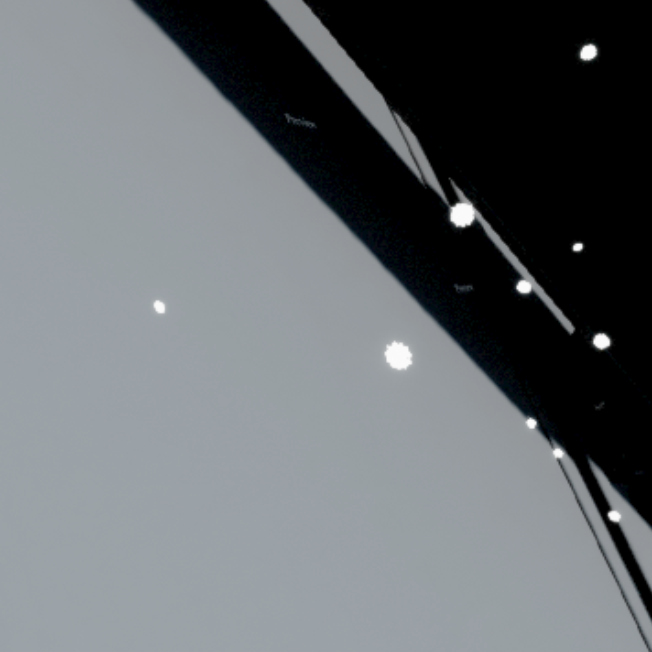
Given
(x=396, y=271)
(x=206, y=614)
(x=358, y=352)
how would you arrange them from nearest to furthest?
(x=206, y=614), (x=358, y=352), (x=396, y=271)

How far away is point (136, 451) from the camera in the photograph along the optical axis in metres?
3.86

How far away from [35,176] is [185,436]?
88.0 inches

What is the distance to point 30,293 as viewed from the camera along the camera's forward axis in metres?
3.68

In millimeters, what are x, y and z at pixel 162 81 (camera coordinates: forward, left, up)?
(5679, 1669, 2471)

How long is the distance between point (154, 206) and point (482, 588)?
5.08 m

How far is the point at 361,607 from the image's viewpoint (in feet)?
16.2

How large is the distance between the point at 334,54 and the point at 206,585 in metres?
8.18

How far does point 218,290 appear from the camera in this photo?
16.8ft

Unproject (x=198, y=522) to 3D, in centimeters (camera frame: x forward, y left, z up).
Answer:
(402, 91, -137)

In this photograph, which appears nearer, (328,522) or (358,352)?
(328,522)

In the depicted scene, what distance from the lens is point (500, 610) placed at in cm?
652

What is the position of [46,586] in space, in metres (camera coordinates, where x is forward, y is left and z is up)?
(3.10, 1.56, -1.45)

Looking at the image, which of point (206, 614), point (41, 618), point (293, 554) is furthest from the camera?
point (293, 554)

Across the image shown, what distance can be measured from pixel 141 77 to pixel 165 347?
2855 millimetres

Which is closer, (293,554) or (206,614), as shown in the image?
(206,614)

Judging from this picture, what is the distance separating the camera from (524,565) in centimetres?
729

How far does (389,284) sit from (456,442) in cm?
206

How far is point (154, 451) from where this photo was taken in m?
3.96

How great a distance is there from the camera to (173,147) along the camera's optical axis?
213 inches

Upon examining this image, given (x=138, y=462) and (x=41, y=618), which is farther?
(x=138, y=462)

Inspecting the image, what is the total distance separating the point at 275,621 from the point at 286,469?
1.14 meters

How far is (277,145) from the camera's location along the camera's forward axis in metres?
6.89
